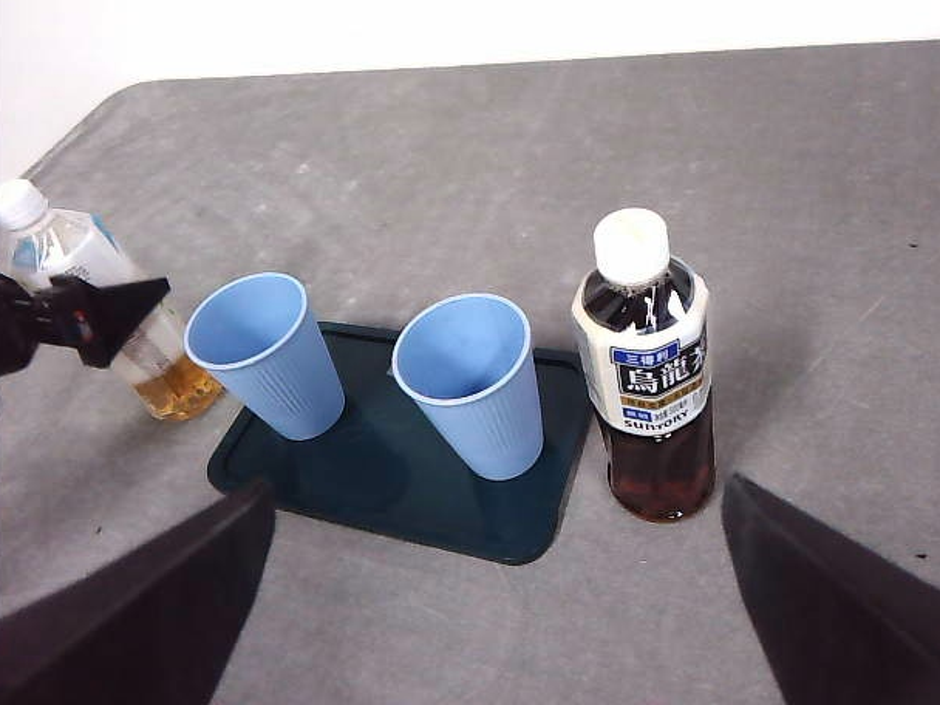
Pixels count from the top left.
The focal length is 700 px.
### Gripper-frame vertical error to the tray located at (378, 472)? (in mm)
193 down

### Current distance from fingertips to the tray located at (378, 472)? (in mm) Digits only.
375

